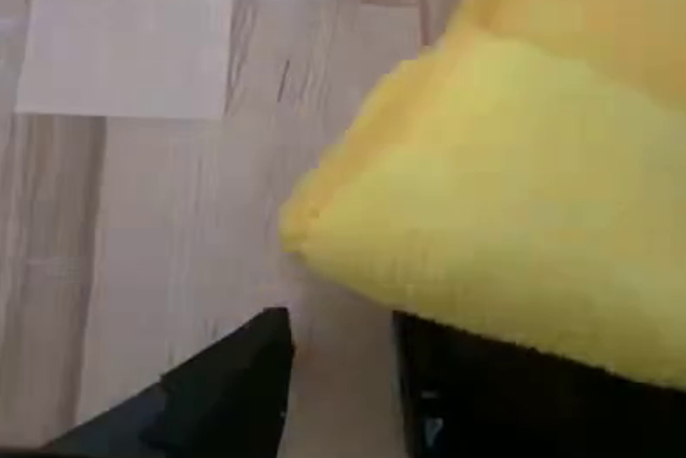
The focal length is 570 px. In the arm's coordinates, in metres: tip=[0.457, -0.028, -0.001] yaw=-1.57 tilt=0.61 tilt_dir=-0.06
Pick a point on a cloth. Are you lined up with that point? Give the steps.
Cloth: at (625, 220)
Where the gripper would land, going straight down: (418, 339)
Gap right in the picture ≈ 0.024 m
Gap up in the picture ≈ 0.013 m
Picture right, in the arm's axes = (cos(yaw), sin(yaw)) = (cos(-1.57), sin(-1.57)) = (0.001, -1.000)
Picture up, in the arm's axes = (-sin(yaw), cos(yaw)) = (1.000, 0.001)
Move = gap right · picture right + gap up · picture up = 0.024 · (0.001, -1.000) + 0.013 · (1.000, 0.001) = (0.013, -0.024) m
New position = tip + move = (0.457, -0.028) + (0.013, -0.024) = (0.470, -0.052) m
Length of the move = √(0.013² + (-0.024)²) = 0.027 m
Lined up (within 0.02 m)? 0.027 ≥ 0.02, so no
